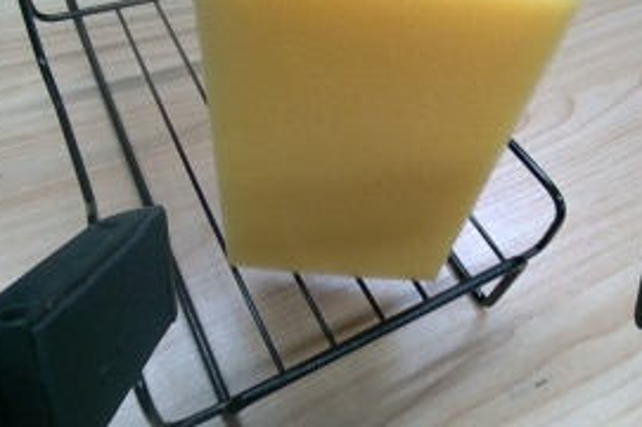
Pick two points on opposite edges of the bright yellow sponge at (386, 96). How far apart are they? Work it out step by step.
Actual span ≈ 6.6 cm
Opposite edges: (209, 96), (529, 96)
Apparent span = 529 - 209 = 320 px
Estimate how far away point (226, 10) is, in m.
0.090
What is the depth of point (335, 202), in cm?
13.5
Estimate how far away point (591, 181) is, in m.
0.258
